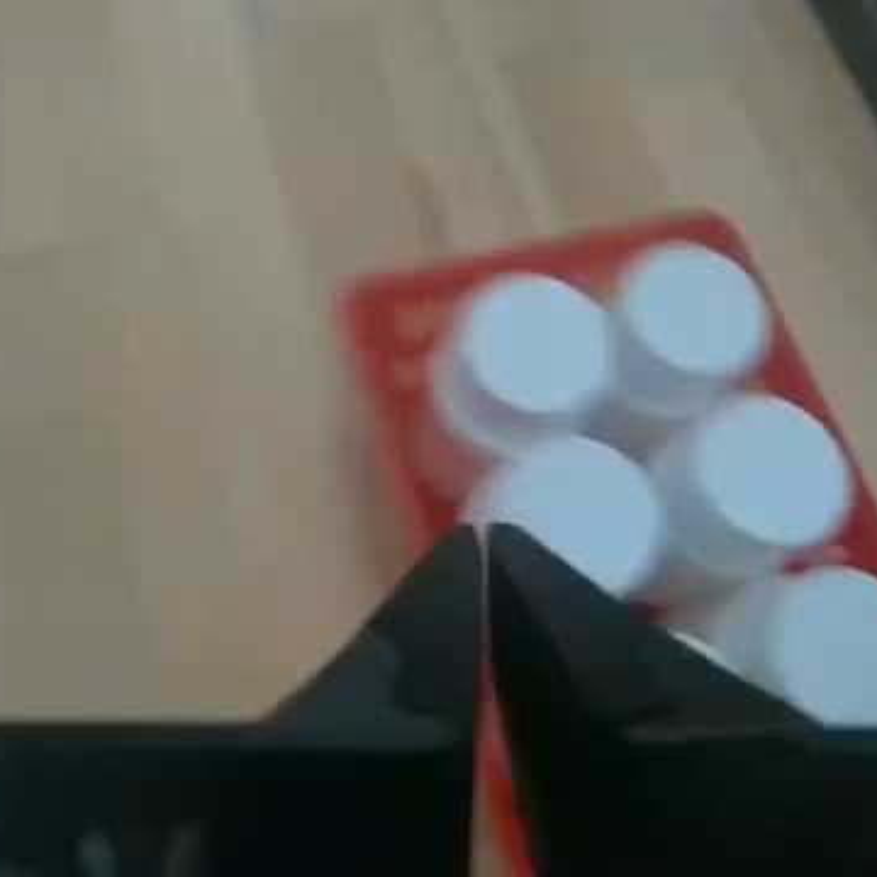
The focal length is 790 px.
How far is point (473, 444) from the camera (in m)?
0.188
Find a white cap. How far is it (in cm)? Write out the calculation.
Position in the image: (576, 495)
Opposite edges: (505, 467), (663, 548)
Apparent span = √((663 − 505)² + (548 − 467)²) = 178 px
Real span ≈ 3.6 cm
Distance from the camera = focal length × real span / apparent span = 790 × 3.6 / 178 = 16.0 cm
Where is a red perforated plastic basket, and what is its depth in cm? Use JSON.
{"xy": [398, 313], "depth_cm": 20.3}
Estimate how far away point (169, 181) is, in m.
0.263
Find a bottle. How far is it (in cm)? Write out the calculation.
Position in the image: (522, 361)
Opposite edges: (427, 417), (604, 315)
Apparent span = √((604 − 427)² + (417 − 315)²) = 204 px
Real span ≈ 4.7 cm
Distance from the camera = focal length × real span / apparent span = 790 × 4.7 / 204 = 18.2 cm
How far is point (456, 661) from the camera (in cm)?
6.7
